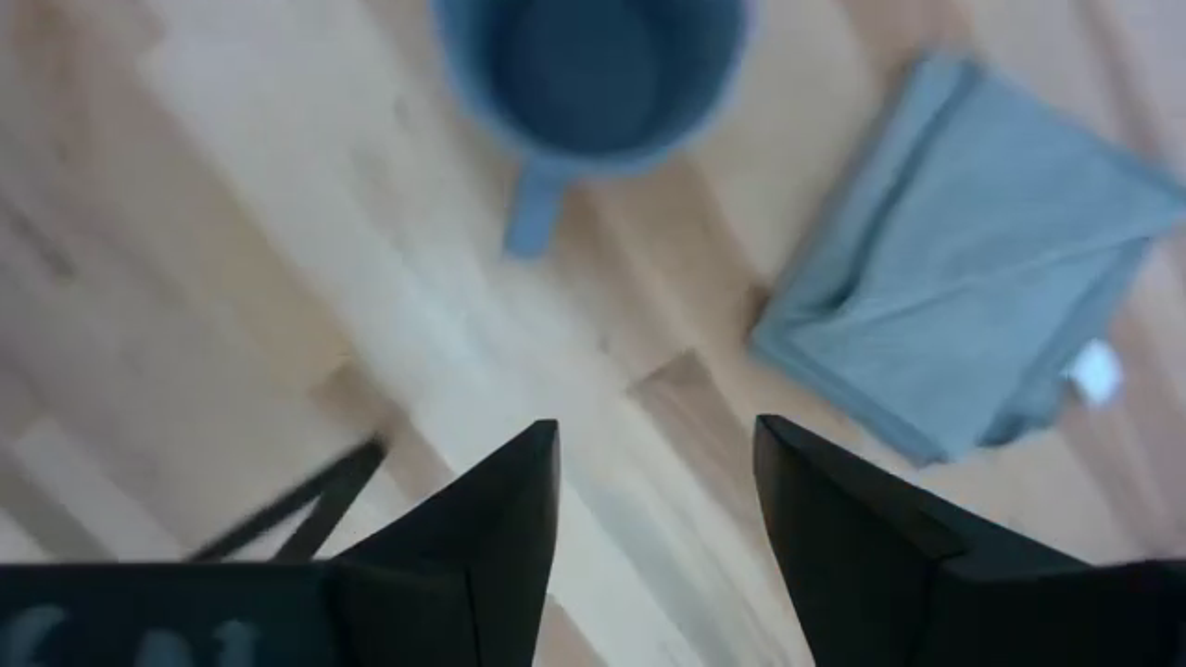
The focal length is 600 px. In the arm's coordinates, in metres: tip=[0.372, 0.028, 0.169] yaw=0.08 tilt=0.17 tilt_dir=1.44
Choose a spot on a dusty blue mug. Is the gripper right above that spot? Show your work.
Dusty blue mug: at (590, 76)
Going straight down, the gripper lands at: (609, 313)
Error right in the picture ~ -0.009 m
Error up in the picture ~ 0.103 m
Picture right, in the arm's axes = (cos(yaw), sin(yaw)) = (cos(0.08), sin(0.08)) = (0.997, 0.080)
Picture up, in the arm's axes = (-sin(yaw), cos(yaw)) = (-0.080, 0.997)
Move = error right * picture right + error up * picture up = -0.009 * (0.997, 0.080) + 0.103 * (-0.080, 0.997) = (-0.017, 0.102) m
New position = tip + move = (0.372, 0.028) + (-0.017, 0.102) = (0.355, 0.130) m
Distance to move = sqrt((-0.017)**2 + 0.102**2) = 0.103 m
Lined up (within 0.02 m)? 0.103 >= 0.02, so no
